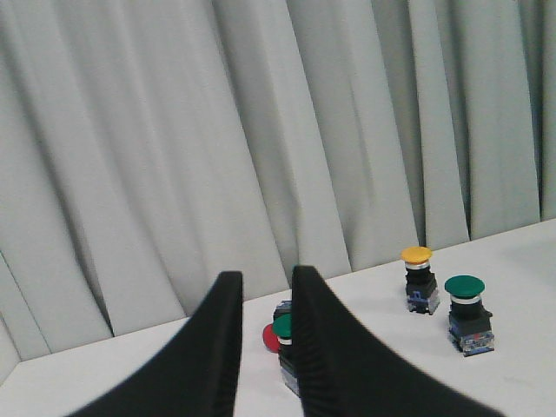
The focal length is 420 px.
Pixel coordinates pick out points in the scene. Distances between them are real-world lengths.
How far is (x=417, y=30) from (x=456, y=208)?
0.285m

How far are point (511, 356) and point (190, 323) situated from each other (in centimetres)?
45.6

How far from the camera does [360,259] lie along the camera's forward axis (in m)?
0.702

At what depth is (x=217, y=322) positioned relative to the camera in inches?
3.35

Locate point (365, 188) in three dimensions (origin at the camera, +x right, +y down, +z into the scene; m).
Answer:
(0.135, -0.002, 0.661)

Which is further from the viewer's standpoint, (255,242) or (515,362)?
(255,242)

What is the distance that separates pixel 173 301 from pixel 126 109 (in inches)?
11.86

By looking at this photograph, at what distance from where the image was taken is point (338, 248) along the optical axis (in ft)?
2.257

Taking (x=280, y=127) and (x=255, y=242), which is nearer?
(x=280, y=127)

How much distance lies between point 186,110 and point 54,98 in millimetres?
165

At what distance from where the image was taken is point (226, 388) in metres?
0.079

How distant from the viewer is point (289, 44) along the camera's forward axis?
0.580 meters

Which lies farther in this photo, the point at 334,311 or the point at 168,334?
the point at 168,334

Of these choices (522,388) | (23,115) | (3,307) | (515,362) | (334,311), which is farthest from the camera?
(3,307)

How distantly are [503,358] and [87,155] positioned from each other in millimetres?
552

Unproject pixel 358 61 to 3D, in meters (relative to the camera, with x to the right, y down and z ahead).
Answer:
(0.112, -0.179, 0.596)

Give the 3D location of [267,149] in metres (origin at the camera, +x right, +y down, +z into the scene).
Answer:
(-0.017, -0.060, 0.641)

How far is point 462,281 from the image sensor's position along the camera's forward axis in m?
0.450

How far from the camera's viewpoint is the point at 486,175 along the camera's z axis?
2.222ft

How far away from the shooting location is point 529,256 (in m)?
0.608

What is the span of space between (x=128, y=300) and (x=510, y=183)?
631 millimetres

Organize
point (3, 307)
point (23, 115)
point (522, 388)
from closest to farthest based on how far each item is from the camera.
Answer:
point (522, 388)
point (23, 115)
point (3, 307)

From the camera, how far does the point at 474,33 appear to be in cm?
61.4
